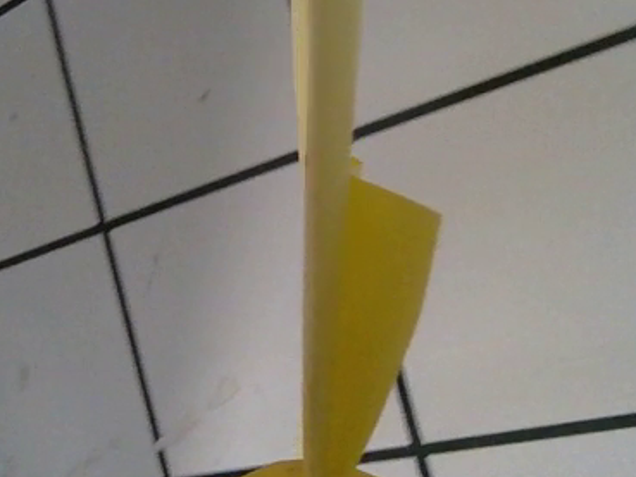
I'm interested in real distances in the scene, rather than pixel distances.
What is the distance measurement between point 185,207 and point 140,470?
0.104 m

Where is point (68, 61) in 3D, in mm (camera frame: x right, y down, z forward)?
(-98, -69, 263)

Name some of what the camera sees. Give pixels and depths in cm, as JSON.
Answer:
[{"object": "white gridded worktop", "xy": [573, 176], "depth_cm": 19.0}]

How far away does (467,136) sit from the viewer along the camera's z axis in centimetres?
20.1

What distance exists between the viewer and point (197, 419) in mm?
246

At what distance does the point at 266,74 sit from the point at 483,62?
0.071 m

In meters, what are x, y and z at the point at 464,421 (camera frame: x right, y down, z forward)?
(0.044, 0.055, 0.206)

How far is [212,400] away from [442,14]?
0.150m

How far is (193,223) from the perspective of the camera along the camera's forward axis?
0.795 feet

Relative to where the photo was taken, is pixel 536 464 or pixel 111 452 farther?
pixel 111 452

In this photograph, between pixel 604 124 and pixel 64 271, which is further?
pixel 64 271

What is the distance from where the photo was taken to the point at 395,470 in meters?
0.216

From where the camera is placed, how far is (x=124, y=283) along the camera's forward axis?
0.843 ft

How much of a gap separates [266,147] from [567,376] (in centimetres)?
11.7

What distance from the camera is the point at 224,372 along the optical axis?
0.240 metres

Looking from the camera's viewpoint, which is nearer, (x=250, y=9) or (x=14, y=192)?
(x=250, y=9)

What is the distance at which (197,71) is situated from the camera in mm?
239

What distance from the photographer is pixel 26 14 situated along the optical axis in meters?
0.271
